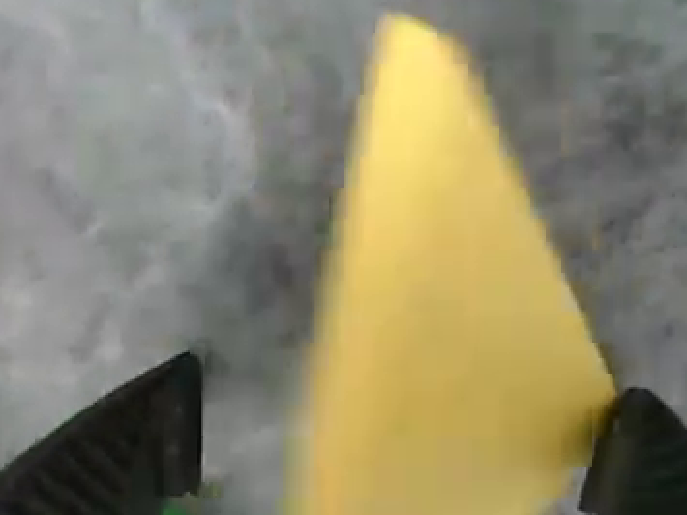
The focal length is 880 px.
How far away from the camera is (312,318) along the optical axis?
0.372 feet

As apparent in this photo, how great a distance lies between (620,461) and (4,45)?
87 millimetres

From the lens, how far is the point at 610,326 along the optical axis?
116 mm

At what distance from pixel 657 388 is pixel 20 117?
0.088 m

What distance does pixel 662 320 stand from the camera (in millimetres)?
116

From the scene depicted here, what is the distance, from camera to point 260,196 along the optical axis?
105mm

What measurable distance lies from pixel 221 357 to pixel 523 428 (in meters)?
0.040

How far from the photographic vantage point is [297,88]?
9.9cm

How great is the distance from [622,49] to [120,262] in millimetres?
63

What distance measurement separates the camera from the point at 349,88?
0.327 feet

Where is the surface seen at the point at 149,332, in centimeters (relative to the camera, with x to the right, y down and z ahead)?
(-2.5, 1.0, 11.3)

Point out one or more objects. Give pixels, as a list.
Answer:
- yellow triangle [436, 347]

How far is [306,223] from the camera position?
0.351ft

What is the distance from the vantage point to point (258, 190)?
0.343 ft

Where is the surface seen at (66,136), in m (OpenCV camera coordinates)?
(-0.032, -0.014, 0.100)
